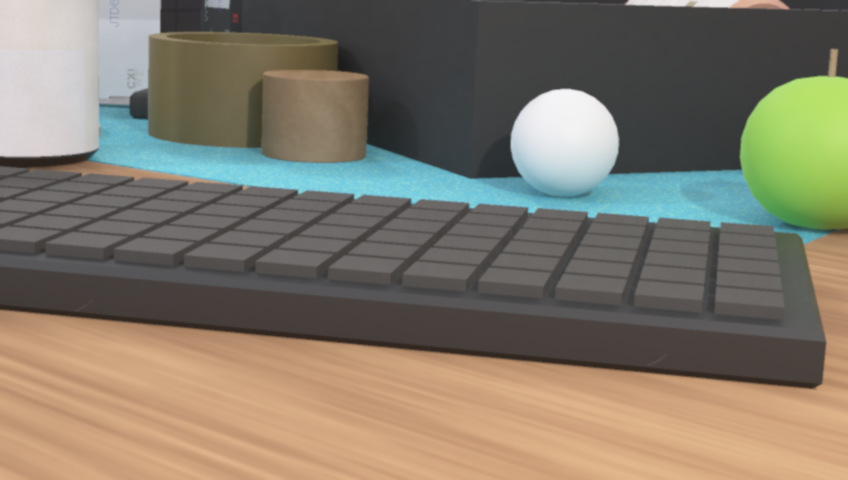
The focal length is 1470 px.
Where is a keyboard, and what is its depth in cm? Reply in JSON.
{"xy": [415, 275], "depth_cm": 36.3}
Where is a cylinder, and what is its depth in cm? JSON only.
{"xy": [314, 116], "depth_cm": 64.9}
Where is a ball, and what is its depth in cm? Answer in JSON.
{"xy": [564, 143], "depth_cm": 56.7}
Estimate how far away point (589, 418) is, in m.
0.311
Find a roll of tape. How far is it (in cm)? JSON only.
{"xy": [221, 82], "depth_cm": 68.5}
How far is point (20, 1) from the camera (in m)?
0.590
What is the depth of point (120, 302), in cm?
37.0
